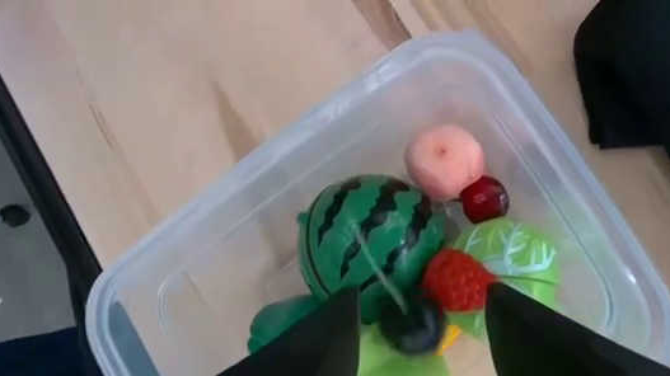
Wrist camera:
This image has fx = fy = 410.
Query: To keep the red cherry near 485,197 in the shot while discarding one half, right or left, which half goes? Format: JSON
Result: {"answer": "left"}
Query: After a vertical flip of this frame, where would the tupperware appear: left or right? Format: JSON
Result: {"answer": "left"}
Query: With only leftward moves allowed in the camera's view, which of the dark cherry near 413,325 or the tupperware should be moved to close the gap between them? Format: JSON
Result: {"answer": "the dark cherry"}
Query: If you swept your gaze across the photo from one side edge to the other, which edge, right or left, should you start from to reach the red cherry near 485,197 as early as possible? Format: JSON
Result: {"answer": "right"}
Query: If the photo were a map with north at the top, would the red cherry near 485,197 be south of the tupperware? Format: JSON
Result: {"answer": "no"}
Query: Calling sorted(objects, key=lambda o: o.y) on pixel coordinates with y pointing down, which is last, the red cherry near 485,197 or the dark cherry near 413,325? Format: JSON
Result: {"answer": "the dark cherry"}
